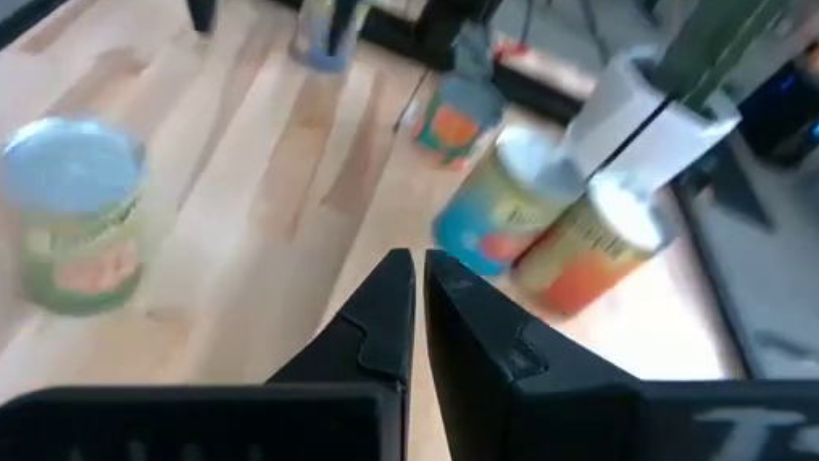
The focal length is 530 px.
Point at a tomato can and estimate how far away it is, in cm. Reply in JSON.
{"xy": [605, 237], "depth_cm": 33.8}
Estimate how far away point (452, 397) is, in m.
0.082
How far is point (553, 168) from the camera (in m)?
0.355
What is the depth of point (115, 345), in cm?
30.8
